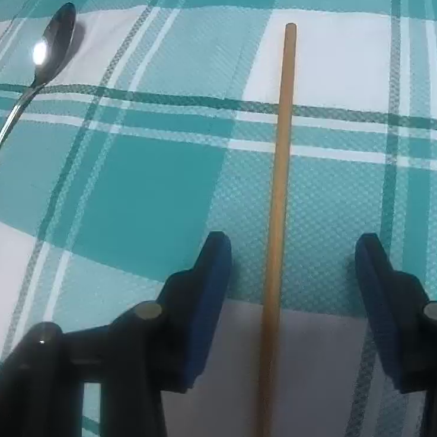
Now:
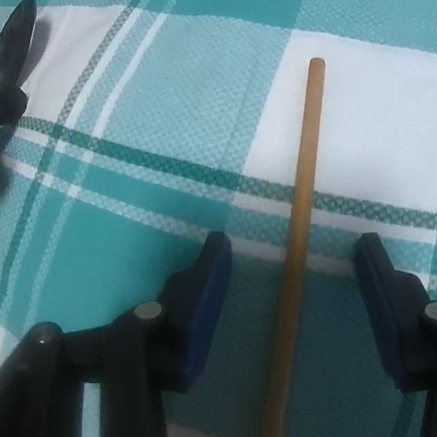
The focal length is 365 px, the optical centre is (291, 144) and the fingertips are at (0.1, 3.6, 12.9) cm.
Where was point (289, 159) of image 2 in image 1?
[274, 88]
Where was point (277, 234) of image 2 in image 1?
[268, 134]
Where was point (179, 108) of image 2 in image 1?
[194, 65]
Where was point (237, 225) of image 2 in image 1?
[239, 131]
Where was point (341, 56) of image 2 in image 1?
[309, 21]
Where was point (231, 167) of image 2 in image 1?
[234, 96]
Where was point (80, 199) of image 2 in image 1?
[121, 133]
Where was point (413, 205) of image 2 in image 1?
[367, 108]
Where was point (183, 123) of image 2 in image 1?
[198, 74]
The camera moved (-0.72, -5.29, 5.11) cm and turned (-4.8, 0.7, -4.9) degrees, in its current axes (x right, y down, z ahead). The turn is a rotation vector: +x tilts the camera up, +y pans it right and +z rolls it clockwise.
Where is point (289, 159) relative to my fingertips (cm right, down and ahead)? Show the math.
Match in image 1: (274, 88)
Lens distortion: small
With the camera's turn undone = (274, 88) rotated by (4.8, -0.7, 4.9) degrees = (275, 55)
Parallax in y = 55 - 159 = -104 px
Pixels from centre = 55 - 144 = -89 px
Depth = (focal length × move down - pixels from centre × move ahead) / parallax = (365 × (-5.29) - (-89) × 5.11) / (-104) = (-1930.85 - (-454.79)) / (-104) = -1476.06 / (-104) = 14.2 cm
Right of the camera = (x - centre x) × depth / focal length = (289 - 291) × 14.2 / 365 = -0.1 cm
Down from the camera = (y - centre y) × depth / focal length = (159 - 144) × 14.2 / 365 = 0.6 cm
From the fingertips = (right, down, depth) - fingertips = (-0.1, 0.6, 14.2) - (0.1, 3.6, 12.9) = (-0.2, -3.0, 1.3) cm
Between the fingers? no
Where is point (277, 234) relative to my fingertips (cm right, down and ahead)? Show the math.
Match in image 1: (268, 134)
Lens distortion: small
With the camera's turn undone = (268, 134) rotated by (4.8, -0.7, 4.9) degrees = (266, 101)
Parallax in y = 101 - 234 = -133 px
Pixels from centre = 101 - 144 = -43 px
Depth = (focal length × move down - pixels from centre × move ahead) / parallax = (365 × (-5.29) - (-43) × 5.11) / (-133) = (-1930.85 - (-219.73)) / (-133) = -1711.12 / (-133) = 12.9 cm
Right of the camera = (x - centre x) × depth / focal length = (277 - 291) × 12.9 / 365 = -0.5 cm
Down from the camera = (y - centre y) × depth / focal length = (234 - 144) × 12.9 / 365 = 3.2 cm
From the fingertips = (right, down, depth) - fingertips = (-0.5, 3.2, 12.9) - (0.1, 3.6, 12.9) = (-0.6, -0.4, 0.0) cm
Between the fingers? yes
